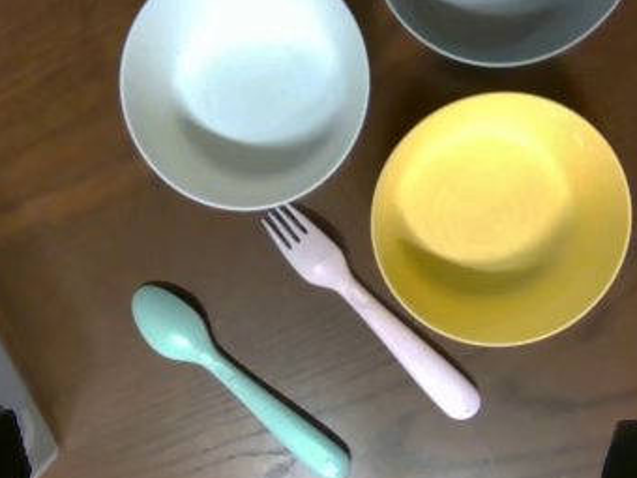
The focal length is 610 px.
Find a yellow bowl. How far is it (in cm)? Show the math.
Position in the image: (501, 197)
Edge pixels: (501, 94), (501, 345)
Apparent size = 345 - 94 = 251 px
True size ≈ 12.1 cm
Distance = focal length × true size / apparent size = 610 × 12.1 / 251 = 29.4 cm
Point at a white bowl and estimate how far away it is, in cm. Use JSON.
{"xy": [246, 64], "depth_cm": 32.9}
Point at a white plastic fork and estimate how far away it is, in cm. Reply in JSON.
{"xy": [308, 250], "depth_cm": 33.3}
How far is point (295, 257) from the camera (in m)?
0.334
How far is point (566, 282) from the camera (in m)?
0.307
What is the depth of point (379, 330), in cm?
33.8
